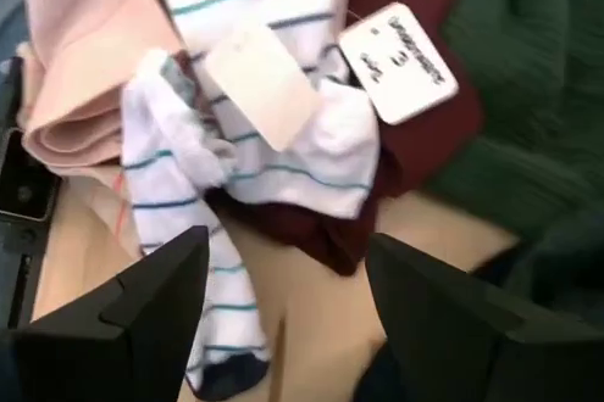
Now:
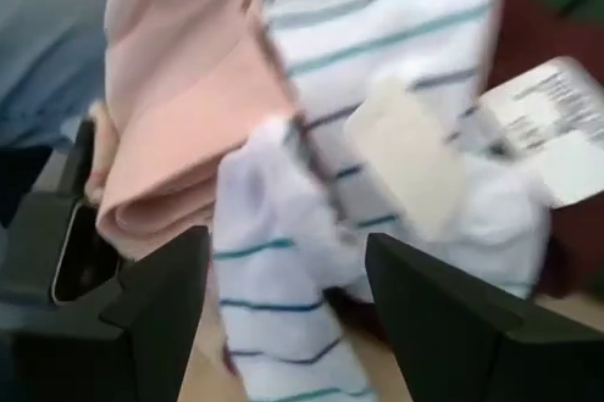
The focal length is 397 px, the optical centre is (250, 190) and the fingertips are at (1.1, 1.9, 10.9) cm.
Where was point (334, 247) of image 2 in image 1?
[206, 155]
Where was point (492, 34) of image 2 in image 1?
out of view
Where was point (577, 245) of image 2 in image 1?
[406, 153]
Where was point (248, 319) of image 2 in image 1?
[150, 216]
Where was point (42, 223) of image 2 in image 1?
out of view
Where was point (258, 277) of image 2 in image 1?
[153, 182]
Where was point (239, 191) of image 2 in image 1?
[134, 115]
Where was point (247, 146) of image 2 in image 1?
[135, 76]
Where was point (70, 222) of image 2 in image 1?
[3, 143]
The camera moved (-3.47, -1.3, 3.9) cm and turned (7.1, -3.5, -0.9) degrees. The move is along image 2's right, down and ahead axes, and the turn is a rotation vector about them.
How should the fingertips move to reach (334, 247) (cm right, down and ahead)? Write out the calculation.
Match in image 1: (206, 155)
Lens distortion: small
With the camera's turn undone = (206, 155) rotated by (-7.1, 3.5, 0.9) degrees = (231, 204)
Shift in x = 231 − 334 = -103 px
Pixels from centre = 231 − 250 = -19 px
Depth = (focal length × move right − pixels from centre × move ahead) / shift = (397 × (-3.47) − (-19) × 3.9) / (-103) = (-1377.59 − (-74.1)) / (-103) = -1303.49 / (-103) = 12.7 cm
Right of the camera = (x − centre x) × depth / focal length = (334 − 250) × 12.7 / 397 = 2.7 cm
Down from the camera = (y − centre y) × depth / focal length = (247 − 190) × 12.7 / 397 = 1.8 cm
From the fingertips = (right, down, depth) − fingertips = (2.7, 1.8, 12.7) − (1.1, 1.9, 10.9) = (1.6, -0.1, 1.8) cm
Between the fingers? no
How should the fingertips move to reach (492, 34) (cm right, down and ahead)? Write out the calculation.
Match in image 1: out of view, so can't triangulate
Depth by eye ≈ 14.9 cm
Right of the camera = (x − centre x) × depth / focal length = (492 − 250) × 14.9 / 397 = 9.1 cm
Down from the camera = (y − centre y) × depth / focal length = (34 − 190) × 14.9 / 397 = -5.9 cm
From the fingertips = (right, down, depth) − fingertips = (9.1, -5.9, 14.9) − (1.1, 1.9, 10.9) = (8.0, -7.8, 4.0) cm
Between the fingers? no
